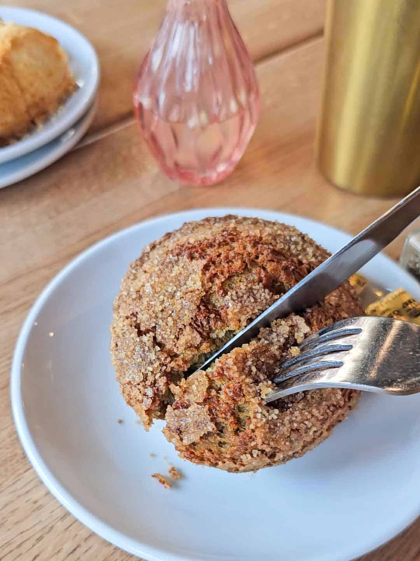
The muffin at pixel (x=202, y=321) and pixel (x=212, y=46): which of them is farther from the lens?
Pixel (x=212, y=46)

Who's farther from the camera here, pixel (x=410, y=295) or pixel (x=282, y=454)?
Pixel (x=410, y=295)

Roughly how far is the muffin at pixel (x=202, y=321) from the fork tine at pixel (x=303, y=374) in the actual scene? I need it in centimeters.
4.1 centimeters

